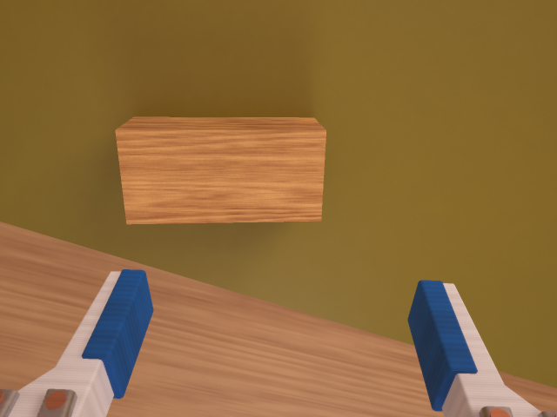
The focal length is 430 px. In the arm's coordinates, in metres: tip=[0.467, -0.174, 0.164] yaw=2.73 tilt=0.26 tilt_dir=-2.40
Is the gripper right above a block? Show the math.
Block: at (221, 169)
Going straight down, the gripper lands at: (266, 205)
Offset right in the image ≈ -0.021 m
Offset up in the image ≈ 0.029 m
Image right, in the arm's axes = (cos(yaw), sin(yaw)) = (cos(2.73), sin(2.73)) = (-0.916, 0.400)
Image up, in the arm's axes = (-sin(yaw), cos(yaw)) = (-0.400, -0.916)
Move = offset right × image right + offset up × image up = -0.021 × (-0.916, 0.400) + 0.029 × (-0.400, -0.916) = (0.008, -0.035) m
Goal = tip + move = (0.467, -0.174) + (0.008, -0.035) = (0.475, -0.209) m
Distance to move = √(0.008² + (-0.035)²) = 0.036 m
Lined up (within 0.02 m)? 0.036 ≥ 0.02, so no
